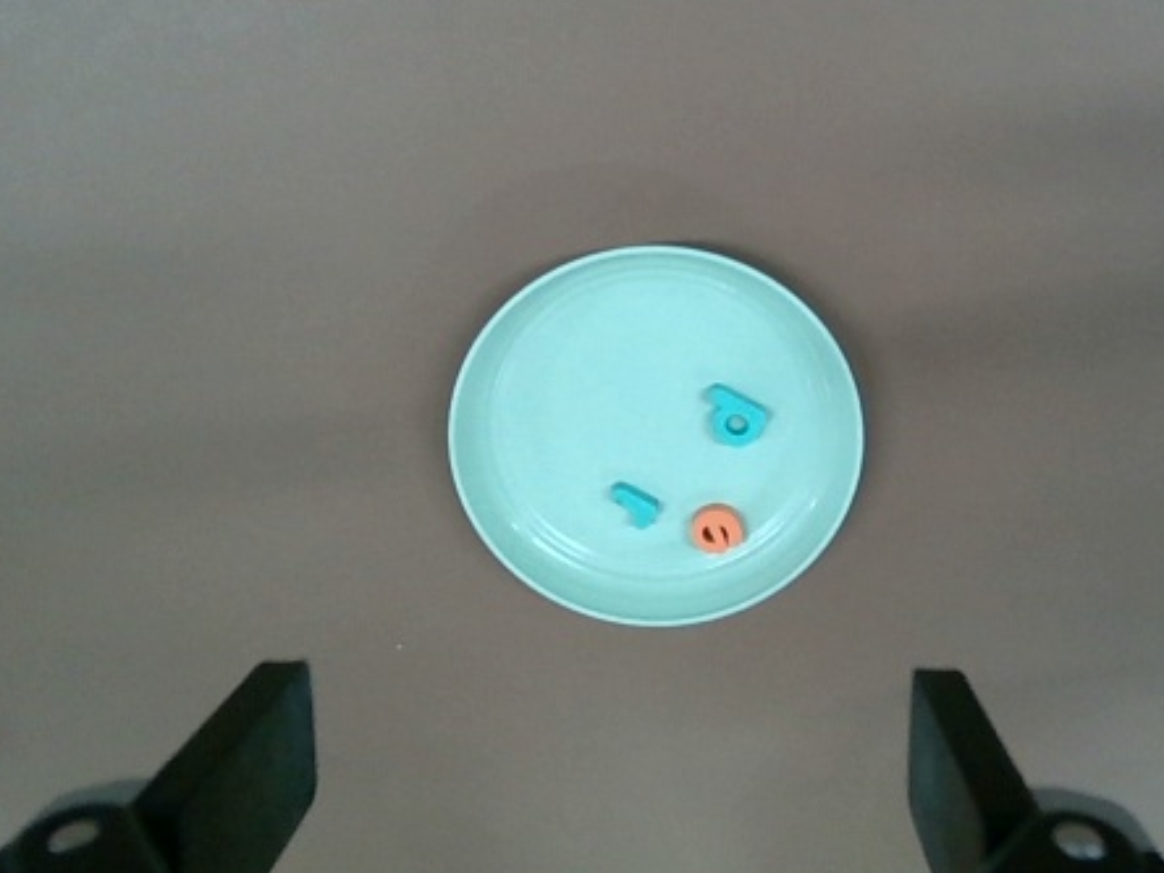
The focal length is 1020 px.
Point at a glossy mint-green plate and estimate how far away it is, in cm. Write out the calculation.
Location: (591, 370)
Edges: (449, 436), (861, 436)
Span in pixels = 861 - 449 = 412 px
True span ≈ 19.7 cm
Depth = focal length * true span / span in pixels = 1020 * 19.7 / 412 = 48.8 cm
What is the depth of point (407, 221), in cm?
47.8
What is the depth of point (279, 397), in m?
0.505
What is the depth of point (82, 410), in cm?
50.8
